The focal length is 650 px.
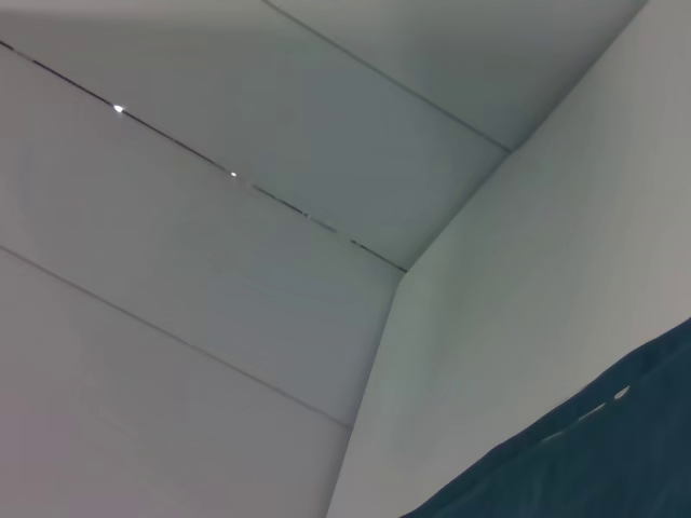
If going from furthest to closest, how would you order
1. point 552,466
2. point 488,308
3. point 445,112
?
point 445,112, point 488,308, point 552,466

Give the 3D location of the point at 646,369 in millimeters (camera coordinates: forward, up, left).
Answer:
(468, -77, -209)

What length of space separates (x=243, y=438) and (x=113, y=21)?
2.389 feet

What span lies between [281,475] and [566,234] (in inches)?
22.82

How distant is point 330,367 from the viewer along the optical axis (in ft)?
3.787

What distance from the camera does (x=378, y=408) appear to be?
1027 mm

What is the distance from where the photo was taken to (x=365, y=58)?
103.7cm

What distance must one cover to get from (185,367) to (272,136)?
1.441ft

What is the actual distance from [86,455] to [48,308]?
239mm

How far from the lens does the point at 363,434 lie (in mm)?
1038

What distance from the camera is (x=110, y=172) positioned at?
1179 mm

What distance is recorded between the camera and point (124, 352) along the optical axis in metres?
1.015

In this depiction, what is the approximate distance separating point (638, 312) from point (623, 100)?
35.0cm

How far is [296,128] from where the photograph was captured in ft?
3.823

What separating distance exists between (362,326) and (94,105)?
0.648 m

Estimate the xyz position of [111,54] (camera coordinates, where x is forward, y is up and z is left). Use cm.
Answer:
(116.3, 36.5, 42.3)

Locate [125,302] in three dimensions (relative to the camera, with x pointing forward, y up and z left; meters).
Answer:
(1.061, -0.067, 0.365)

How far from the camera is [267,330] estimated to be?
44.84 inches

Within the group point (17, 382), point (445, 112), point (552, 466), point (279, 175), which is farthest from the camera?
point (279, 175)

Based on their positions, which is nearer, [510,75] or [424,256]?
[510,75]

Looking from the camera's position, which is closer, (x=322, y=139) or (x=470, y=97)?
(x=470, y=97)

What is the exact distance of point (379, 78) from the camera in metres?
1.055

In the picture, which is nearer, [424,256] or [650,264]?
[650,264]
